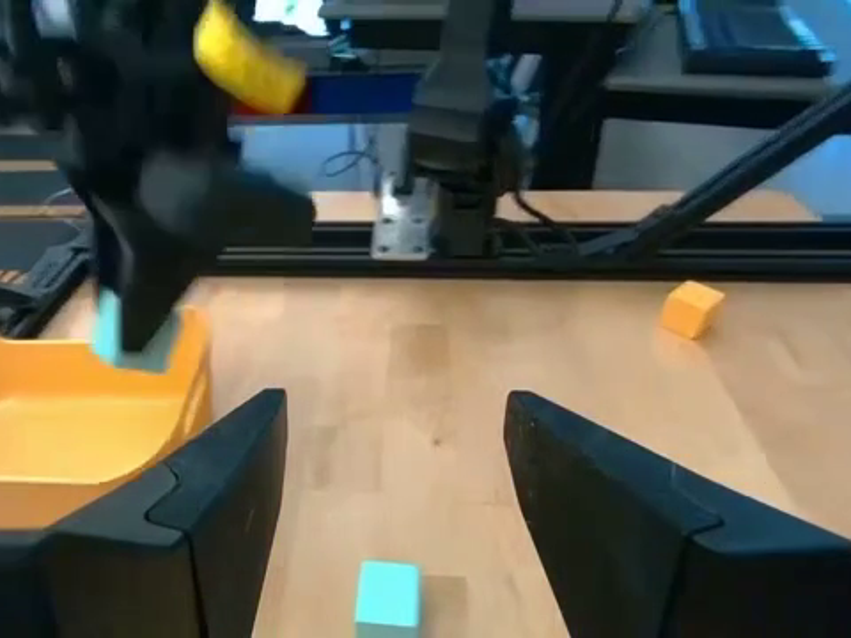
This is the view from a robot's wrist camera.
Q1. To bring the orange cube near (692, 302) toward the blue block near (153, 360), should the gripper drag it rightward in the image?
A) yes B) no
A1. B

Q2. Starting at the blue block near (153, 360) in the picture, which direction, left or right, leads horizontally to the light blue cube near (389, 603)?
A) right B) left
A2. A

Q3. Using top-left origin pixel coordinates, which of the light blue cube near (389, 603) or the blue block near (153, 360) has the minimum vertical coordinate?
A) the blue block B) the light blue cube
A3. A

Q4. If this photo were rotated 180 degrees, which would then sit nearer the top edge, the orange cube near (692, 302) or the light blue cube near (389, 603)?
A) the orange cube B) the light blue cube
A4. B

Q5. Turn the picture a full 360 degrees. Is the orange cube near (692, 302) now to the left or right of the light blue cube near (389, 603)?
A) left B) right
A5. B

